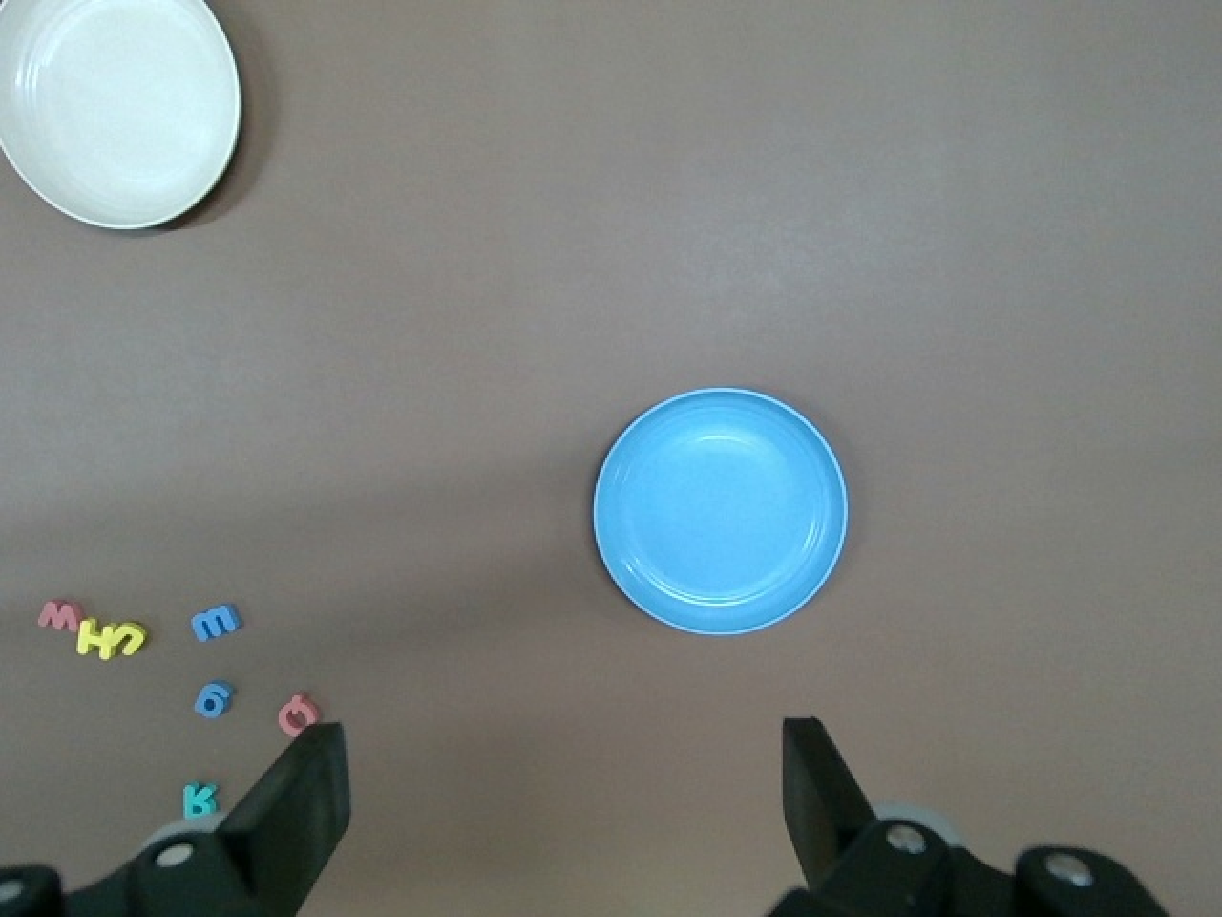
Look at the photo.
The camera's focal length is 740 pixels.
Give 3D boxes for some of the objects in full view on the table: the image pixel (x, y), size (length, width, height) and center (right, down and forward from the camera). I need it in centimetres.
blue plate: [720, 511], [19.2, 19.2, 1.9], [8.7, 4.4, 59.2] cm

